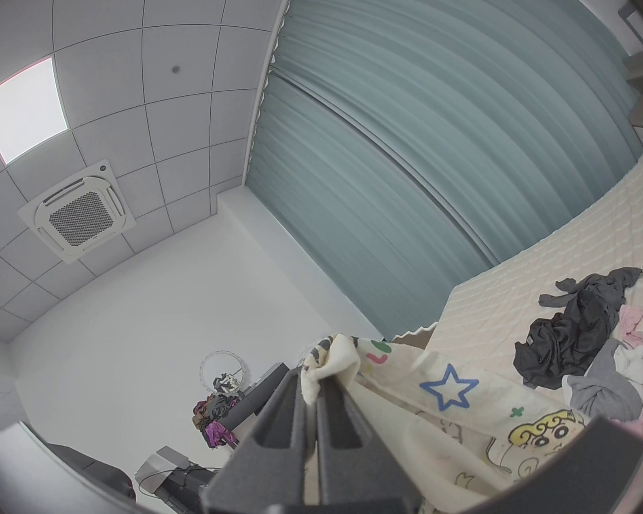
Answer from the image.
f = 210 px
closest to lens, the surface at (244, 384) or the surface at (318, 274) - The surface at (244, 384).
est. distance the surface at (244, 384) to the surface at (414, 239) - 2.21m.
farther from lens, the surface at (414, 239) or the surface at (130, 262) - The surface at (130, 262).
